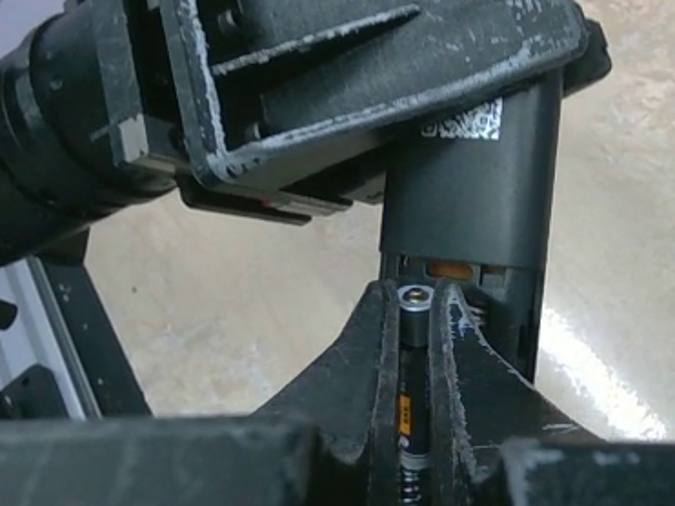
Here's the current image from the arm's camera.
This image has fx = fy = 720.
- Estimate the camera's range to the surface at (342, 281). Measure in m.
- 0.465 metres
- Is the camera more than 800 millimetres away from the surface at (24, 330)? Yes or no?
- No
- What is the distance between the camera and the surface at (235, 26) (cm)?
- 16.7 centimetres
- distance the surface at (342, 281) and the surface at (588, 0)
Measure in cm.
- 26.5 centimetres
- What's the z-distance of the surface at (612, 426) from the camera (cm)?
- 35.0 centimetres
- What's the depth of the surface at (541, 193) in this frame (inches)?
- 5.8 inches
